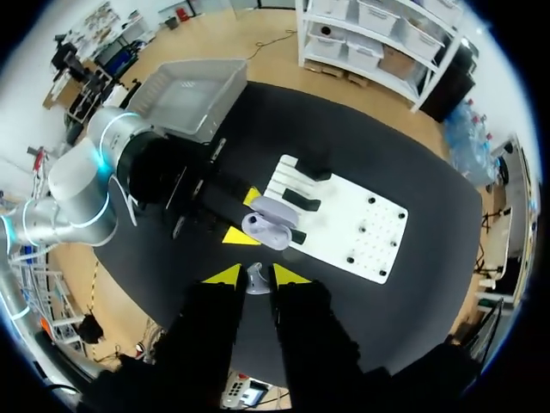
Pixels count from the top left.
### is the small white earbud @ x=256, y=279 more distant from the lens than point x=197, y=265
no

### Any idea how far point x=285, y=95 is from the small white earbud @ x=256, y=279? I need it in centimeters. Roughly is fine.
43 cm

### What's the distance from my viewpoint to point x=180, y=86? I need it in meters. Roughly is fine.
0.46 m

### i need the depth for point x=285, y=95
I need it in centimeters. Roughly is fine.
39 cm

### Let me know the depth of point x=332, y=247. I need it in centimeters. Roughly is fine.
31 cm

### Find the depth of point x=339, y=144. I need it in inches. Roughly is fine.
14 in

